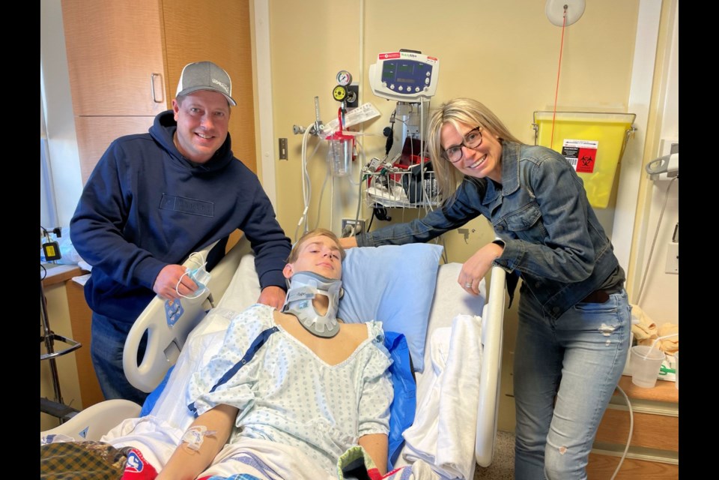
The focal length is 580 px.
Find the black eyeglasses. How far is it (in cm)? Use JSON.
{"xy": [466, 142], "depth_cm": 166.9}
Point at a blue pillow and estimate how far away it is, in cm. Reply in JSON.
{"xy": [392, 289], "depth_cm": 196.4}
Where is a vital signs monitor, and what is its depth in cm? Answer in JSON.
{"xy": [404, 76], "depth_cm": 217.0}
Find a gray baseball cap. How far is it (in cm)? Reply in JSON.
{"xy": [205, 80], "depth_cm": 182.0}
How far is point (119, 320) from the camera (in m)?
1.912
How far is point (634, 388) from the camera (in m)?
2.083
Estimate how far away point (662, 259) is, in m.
2.323
